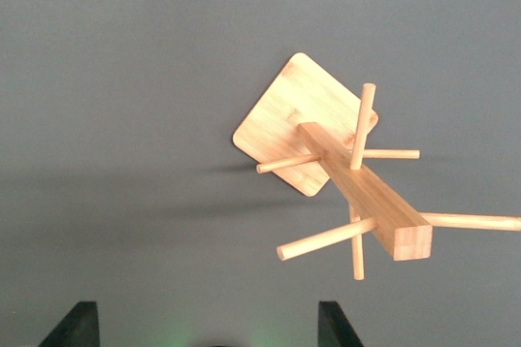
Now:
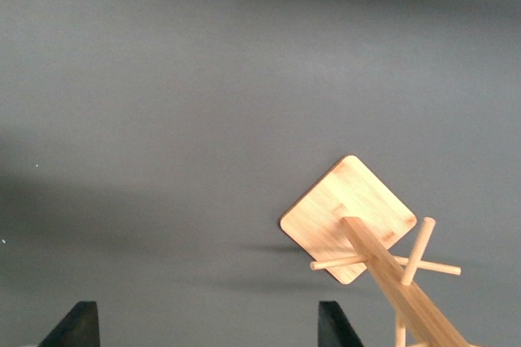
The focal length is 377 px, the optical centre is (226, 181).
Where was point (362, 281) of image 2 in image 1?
[327, 191]
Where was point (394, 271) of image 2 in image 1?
[344, 160]
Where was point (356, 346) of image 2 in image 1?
on the gripper
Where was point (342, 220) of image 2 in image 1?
[298, 127]
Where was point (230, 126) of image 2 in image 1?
[162, 37]
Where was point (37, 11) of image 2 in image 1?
out of view
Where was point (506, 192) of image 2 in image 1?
[471, 74]
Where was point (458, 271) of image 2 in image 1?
[417, 155]
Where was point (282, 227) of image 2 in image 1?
[235, 143]
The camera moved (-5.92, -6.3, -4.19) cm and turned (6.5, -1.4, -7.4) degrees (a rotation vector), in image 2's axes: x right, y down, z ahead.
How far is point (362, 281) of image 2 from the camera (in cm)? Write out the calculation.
In image 1: (327, 191)
Lens distortion: small
Without the rotation = (327, 191) rotated by (-6.5, 1.4, 7.4) degrees = (333, 248)
Shift in y = 248 - 281 = -33 px
Pixels from centre = 248 - 181 = 67 px
Depth = (focal length * move down - pixels from centre * move ahead) / shift = (377 * (-6.3) - 67 * (-4.19)) / (-33) = (-2375.1 - (-280.73)) / (-33) = -2094.37 / (-33) = 63.5 cm
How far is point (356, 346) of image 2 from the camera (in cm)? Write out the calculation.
In image 1: it moves with the camera, so can't triangulate
Depth by eye ~ 11.5 cm
